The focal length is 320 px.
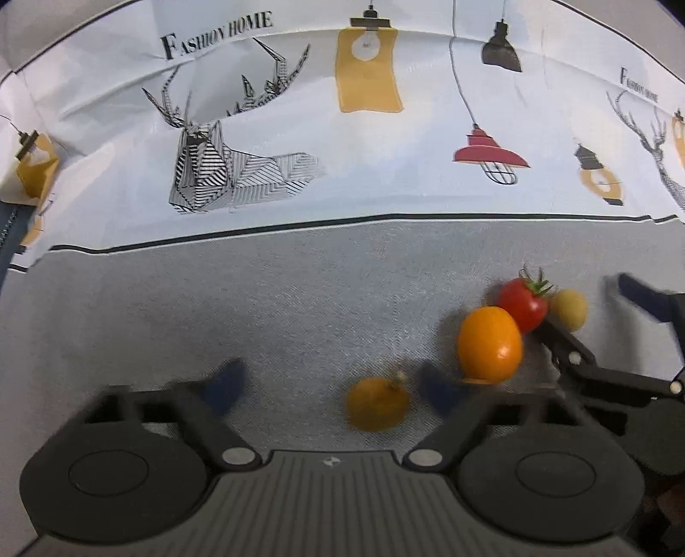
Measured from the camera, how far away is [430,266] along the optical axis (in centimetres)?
19.1

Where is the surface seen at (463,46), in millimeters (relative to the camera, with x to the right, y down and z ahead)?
(140, -261, 251)

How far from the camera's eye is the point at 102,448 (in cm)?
5.1

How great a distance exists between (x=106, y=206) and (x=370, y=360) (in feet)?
0.822

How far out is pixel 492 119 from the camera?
25.7cm

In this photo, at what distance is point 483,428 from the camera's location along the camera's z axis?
71 millimetres

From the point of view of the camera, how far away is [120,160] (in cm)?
24.5

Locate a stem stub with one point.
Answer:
(400, 376)

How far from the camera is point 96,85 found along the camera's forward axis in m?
0.210

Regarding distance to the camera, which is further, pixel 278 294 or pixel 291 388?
pixel 278 294

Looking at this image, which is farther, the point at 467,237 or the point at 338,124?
the point at 338,124

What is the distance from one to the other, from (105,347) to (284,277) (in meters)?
0.129

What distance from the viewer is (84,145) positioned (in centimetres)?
24.8

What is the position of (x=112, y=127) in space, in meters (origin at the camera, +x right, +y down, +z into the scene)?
(-0.244, -0.175, 0.253)

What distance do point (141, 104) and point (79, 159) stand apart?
3.82 inches

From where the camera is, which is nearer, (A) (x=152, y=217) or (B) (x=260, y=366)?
(B) (x=260, y=366)

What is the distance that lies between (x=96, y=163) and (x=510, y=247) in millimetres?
391

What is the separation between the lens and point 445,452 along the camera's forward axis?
0.061 m
